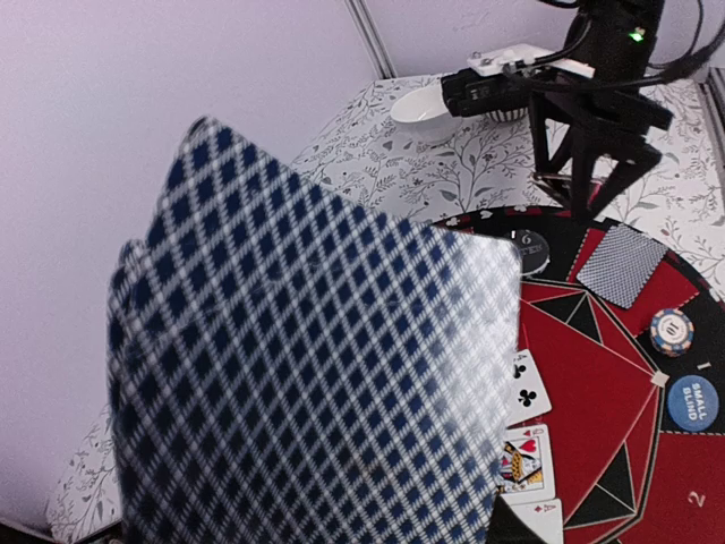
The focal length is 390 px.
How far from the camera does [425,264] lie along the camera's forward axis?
0.061 m

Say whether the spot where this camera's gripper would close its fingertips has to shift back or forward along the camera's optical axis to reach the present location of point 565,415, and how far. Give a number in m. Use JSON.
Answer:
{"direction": "forward", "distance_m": 0.168}

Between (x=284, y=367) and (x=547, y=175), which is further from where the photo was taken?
(x=547, y=175)

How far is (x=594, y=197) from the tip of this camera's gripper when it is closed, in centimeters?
25.0

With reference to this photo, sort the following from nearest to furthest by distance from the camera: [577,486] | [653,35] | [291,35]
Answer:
[653,35] < [577,486] < [291,35]

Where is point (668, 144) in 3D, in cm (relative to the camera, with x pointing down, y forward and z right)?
(-16.4, 38.3, 41.4)

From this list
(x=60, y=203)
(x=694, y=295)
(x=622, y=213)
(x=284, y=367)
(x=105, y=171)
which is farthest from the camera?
(x=105, y=171)

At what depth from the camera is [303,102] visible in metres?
0.720

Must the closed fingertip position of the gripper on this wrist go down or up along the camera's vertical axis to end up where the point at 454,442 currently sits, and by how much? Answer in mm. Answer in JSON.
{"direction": "up", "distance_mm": 24}

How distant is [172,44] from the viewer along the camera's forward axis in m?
0.487

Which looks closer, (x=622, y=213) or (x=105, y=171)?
(x=622, y=213)

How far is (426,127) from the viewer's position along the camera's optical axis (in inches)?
20.64

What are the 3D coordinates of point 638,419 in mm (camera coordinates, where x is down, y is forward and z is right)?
(119, 231, 217)

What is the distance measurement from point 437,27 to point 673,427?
32.62 inches

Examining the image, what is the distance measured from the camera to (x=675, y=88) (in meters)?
0.442

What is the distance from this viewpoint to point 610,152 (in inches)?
7.98

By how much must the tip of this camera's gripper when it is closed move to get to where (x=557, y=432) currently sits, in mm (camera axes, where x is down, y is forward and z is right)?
(77, 163, 155)

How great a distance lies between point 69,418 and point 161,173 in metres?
0.408

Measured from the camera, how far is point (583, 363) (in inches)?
11.07

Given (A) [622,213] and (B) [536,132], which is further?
(A) [622,213]

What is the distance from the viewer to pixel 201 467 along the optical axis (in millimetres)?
47

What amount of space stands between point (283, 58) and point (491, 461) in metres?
0.761

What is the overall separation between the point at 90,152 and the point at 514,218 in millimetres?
561

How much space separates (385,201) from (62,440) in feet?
2.029

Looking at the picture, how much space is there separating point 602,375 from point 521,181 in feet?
0.881

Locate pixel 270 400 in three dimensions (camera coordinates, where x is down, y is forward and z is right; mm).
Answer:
(19, 51, -13)

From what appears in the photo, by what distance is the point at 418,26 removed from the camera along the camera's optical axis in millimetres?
746
